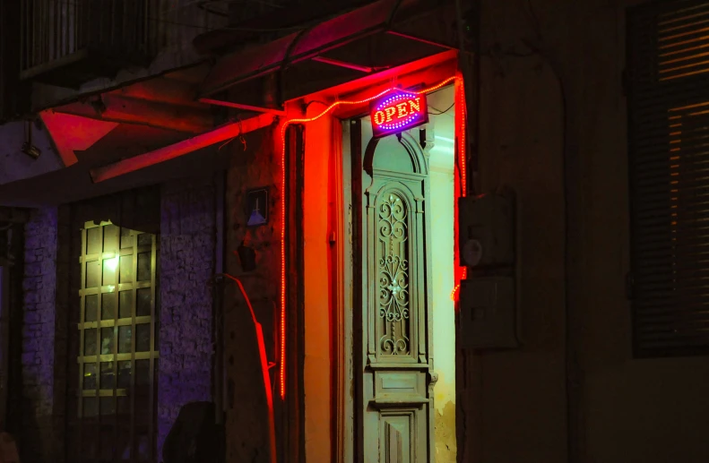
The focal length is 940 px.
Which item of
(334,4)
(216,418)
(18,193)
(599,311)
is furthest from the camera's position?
(18,193)

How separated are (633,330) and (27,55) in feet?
29.6

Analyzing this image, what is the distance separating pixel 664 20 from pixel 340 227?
363cm

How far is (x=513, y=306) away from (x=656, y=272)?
0.95 meters

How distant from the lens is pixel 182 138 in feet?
32.1

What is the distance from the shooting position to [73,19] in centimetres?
1102

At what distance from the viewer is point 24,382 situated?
12562 mm

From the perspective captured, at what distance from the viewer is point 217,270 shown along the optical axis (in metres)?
9.94

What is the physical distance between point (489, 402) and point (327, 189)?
9.90 feet

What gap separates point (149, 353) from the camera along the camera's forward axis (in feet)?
35.8

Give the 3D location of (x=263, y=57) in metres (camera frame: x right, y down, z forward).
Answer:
(-0.77, -1.48, 8.01)

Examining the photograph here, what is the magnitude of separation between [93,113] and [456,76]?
139 inches

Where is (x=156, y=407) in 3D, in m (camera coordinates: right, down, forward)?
(-2.24, 2.00, 10.69)

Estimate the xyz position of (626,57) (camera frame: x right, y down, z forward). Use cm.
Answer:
(175, -112, 607)

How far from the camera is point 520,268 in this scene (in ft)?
20.7

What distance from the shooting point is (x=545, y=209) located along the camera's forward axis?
6262 mm

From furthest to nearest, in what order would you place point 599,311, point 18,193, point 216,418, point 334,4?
point 18,193 → point 216,418 → point 334,4 → point 599,311

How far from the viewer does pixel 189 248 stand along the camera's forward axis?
10414 mm

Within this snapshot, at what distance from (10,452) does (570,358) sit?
7.34 meters

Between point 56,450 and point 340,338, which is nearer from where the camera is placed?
point 340,338

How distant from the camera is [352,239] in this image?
8.73 metres

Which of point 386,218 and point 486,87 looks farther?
point 386,218

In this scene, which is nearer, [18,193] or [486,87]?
[486,87]
